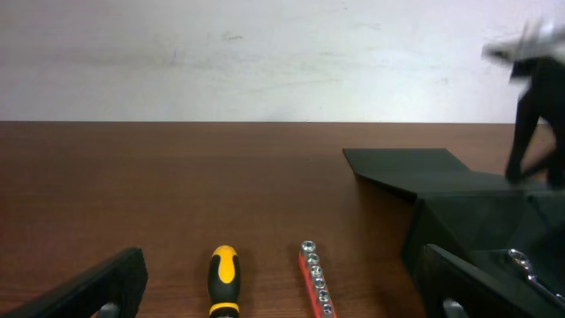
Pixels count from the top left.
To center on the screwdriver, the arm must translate left.
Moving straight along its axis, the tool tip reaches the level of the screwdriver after 4.3 in.
